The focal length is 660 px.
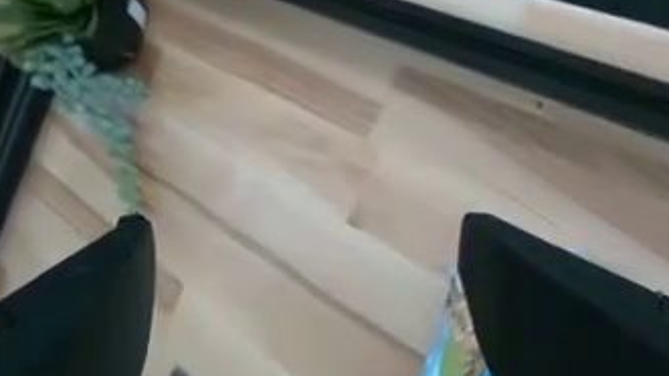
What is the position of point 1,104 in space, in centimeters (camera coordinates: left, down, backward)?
(27.8, -6.9, -51.8)

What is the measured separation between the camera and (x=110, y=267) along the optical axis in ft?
0.266

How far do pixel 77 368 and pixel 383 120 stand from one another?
289mm

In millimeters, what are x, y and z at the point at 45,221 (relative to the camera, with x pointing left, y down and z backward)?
(223, 26, -491)

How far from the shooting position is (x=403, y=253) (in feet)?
1.096

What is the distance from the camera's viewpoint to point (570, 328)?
0.270ft

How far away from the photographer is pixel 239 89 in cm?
40.1

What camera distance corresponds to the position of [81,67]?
40.4 centimetres

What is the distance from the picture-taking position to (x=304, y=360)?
0.358m

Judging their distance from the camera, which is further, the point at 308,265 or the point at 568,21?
the point at 308,265

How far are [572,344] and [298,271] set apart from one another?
0.948ft

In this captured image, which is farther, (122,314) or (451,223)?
(451,223)

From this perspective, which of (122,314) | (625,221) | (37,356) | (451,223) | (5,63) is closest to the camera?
(37,356)

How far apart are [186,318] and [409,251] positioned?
0.154m

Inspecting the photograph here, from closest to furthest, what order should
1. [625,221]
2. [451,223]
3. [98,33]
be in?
[625,221], [451,223], [98,33]

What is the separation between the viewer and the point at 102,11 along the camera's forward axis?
0.403m

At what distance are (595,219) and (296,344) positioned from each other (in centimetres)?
16.4

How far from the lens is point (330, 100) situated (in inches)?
14.35

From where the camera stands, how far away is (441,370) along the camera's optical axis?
0.289 metres

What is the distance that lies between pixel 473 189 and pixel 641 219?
0.070 m

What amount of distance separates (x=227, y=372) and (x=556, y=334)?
12.77 inches

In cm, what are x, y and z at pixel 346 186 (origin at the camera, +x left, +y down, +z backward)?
(-0.5, -0.1, -35.4)

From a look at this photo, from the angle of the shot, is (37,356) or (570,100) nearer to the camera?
(37,356)
